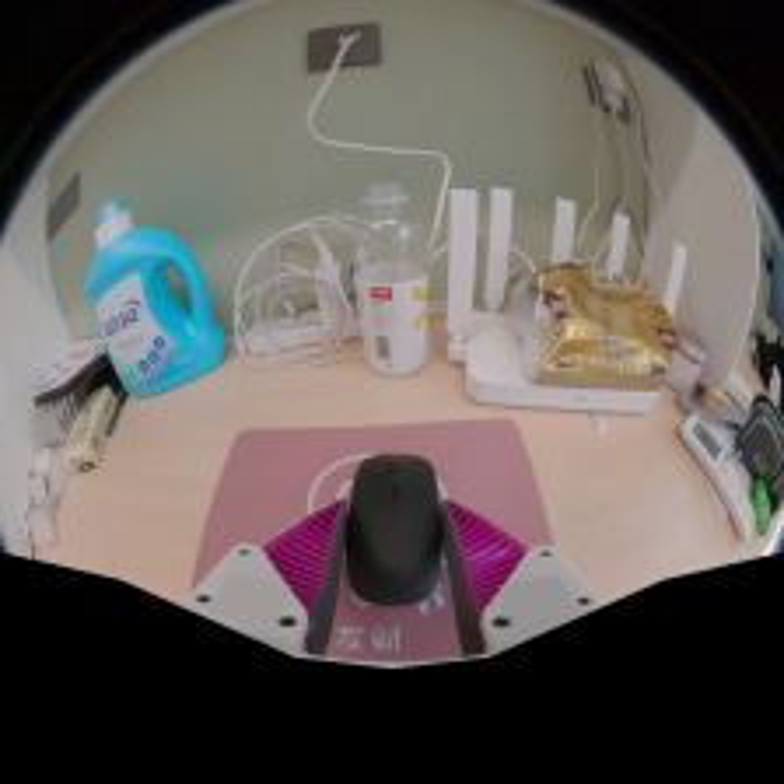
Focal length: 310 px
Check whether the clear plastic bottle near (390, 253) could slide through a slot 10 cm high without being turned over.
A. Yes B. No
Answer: B.
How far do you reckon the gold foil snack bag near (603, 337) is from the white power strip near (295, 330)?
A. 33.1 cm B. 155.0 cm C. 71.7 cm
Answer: A.
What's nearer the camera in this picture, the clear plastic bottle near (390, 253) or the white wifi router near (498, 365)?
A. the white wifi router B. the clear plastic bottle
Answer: B.
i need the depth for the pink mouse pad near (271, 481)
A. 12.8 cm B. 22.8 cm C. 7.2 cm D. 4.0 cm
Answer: B.
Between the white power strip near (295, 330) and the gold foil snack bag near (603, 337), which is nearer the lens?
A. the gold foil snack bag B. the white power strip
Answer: A.
